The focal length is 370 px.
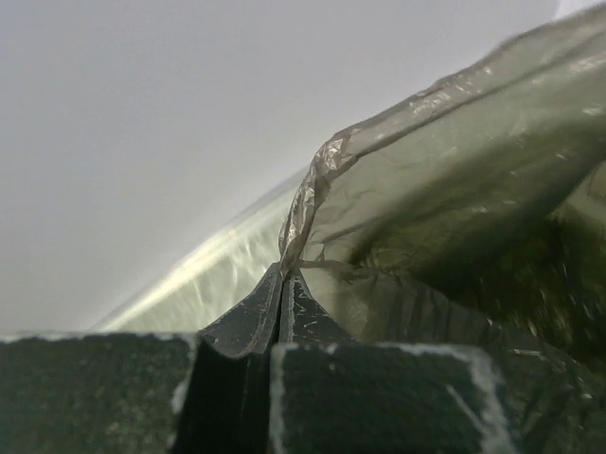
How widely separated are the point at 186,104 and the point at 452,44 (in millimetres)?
463

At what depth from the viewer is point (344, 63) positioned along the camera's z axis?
52.5 cm

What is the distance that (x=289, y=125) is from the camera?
21.84 inches

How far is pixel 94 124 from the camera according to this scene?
38.6 cm

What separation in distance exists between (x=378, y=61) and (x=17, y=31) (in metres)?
0.444

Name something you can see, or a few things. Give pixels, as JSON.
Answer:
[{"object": "pinched film", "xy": [417, 179]}]

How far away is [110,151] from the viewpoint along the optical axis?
417 mm

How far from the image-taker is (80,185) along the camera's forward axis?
425mm

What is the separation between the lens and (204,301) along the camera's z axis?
0.572 m

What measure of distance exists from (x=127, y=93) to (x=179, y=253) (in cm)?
29.5

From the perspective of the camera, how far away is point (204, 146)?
0.491 metres

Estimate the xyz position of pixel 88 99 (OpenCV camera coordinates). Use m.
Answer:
(-0.212, -0.129, 0.366)

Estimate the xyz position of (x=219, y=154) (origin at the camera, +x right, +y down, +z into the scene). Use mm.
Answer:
(-115, -104, 515)

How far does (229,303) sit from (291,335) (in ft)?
1.642

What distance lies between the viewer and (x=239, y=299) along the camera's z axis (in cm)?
56.1

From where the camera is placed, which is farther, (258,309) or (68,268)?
(68,268)

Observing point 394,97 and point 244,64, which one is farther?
point 394,97

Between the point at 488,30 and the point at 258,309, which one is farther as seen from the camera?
the point at 488,30
